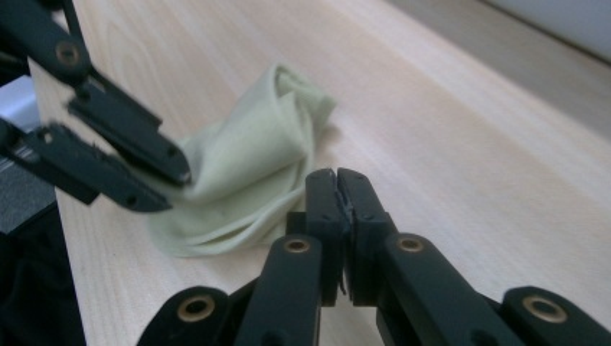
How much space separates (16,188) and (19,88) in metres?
0.42

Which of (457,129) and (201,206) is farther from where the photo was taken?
(457,129)

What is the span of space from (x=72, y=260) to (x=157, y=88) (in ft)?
0.34

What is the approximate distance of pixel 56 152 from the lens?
8.1 cm

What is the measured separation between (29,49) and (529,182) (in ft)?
0.55

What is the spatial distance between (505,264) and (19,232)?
36.7 centimetres

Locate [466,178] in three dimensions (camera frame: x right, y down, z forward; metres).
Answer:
(0.066, 0.002, 0.127)

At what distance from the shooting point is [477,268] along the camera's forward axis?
11.1cm

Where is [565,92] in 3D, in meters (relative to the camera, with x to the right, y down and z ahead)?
(0.113, -0.035, 0.135)

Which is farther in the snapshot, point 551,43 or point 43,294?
point 43,294

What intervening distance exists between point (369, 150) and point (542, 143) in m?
0.07

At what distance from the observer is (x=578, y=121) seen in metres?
0.13

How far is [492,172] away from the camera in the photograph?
126 millimetres

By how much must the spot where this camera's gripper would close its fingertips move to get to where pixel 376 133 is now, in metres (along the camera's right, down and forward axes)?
(0.024, -0.025, 0.033)

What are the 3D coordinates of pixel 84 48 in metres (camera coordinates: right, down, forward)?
(-0.060, -0.034, 0.085)

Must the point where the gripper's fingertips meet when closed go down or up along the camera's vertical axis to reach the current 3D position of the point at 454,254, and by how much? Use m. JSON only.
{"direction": "down", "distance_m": 0.023}

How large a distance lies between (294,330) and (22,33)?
0.10 m

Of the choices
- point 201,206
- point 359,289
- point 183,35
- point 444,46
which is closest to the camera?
point 359,289

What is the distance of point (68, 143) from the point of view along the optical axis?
0.265ft

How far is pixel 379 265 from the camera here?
66 millimetres

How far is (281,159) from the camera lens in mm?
101

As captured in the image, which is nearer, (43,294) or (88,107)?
(88,107)

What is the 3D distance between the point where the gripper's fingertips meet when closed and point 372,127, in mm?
50

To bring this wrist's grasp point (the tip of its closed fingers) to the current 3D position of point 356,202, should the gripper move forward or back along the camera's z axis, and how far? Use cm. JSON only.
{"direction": "back", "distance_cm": 3.7}

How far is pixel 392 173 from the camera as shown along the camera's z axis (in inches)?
5.30

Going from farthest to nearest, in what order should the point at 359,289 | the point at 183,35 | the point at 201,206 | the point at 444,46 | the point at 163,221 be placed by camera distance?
the point at 183,35
the point at 444,46
the point at 163,221
the point at 201,206
the point at 359,289

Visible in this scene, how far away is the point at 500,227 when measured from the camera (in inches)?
4.56
